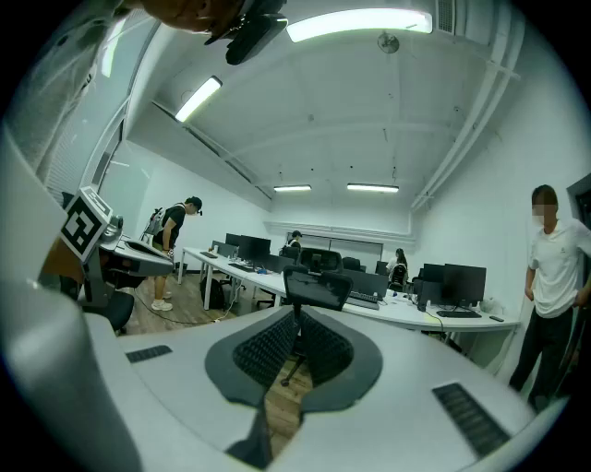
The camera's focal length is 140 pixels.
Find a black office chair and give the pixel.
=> (314, 289)
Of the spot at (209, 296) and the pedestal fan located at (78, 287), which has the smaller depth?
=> not in frame
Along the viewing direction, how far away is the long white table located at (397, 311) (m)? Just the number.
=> 0.95
